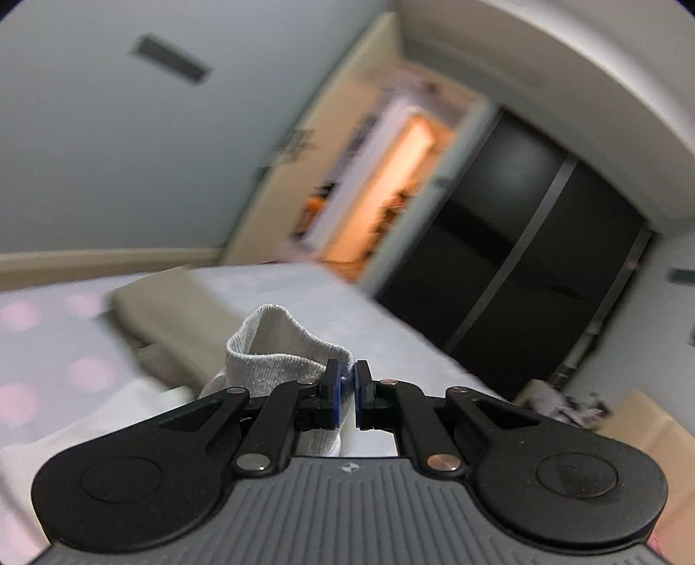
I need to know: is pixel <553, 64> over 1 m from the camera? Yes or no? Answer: yes
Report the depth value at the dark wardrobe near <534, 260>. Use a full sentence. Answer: The dark wardrobe near <534, 260> sits 2.18 m from the camera.
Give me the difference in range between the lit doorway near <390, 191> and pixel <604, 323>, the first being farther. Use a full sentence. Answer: Along the viewing axis, the lit doorway near <390, 191> lies beyond pixel <604, 323> by 1.20 m.
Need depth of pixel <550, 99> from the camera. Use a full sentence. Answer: Relative to the camera, pixel <550, 99> sits at a depth of 1.75 m.
